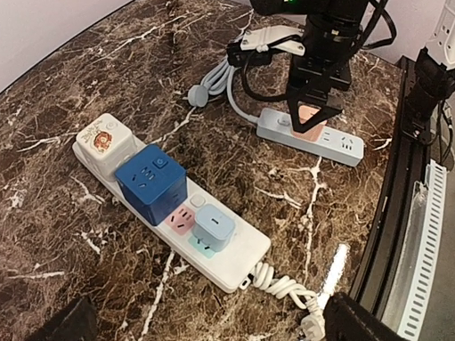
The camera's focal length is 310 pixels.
Prompt: Where does the white adapter sit, left or right, with respect to the gripper?
Response: left

Prompt: Please report the distance between the fingertips and the white power strip. (Unit: millimeters)
Response: 248

Prompt: In order to align with the blue cube, should the arm translate left or right?
Response: left

Prompt: Work out how far the gripper fingertips are from the pale blue plug. (Unit: millimeters)
Response: 219

Prompt: What advance is still needed to bring the fingertips level with the white adapter (millimeters)?
Response: 261

